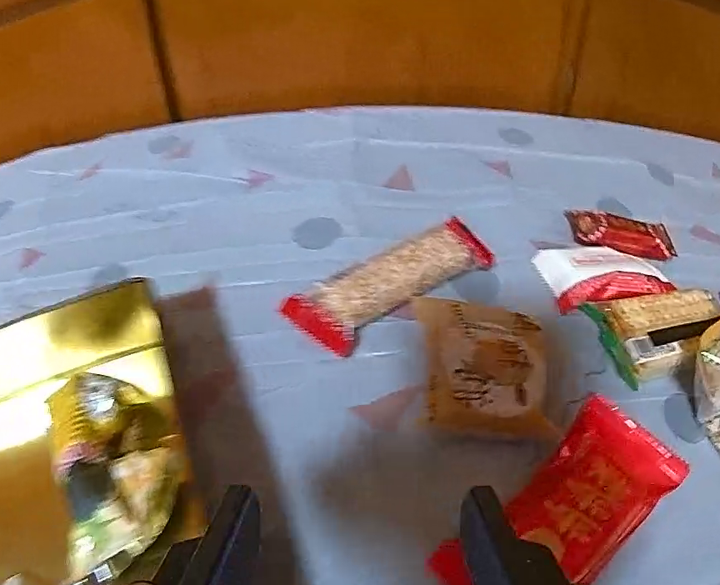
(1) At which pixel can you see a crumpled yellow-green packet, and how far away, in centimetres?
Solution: <117, 470>, 19.5 centimeters
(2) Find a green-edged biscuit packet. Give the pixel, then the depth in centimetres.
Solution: <654, 330>, 24.7 centimeters
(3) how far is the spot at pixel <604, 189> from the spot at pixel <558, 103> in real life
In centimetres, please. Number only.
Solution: 15.8
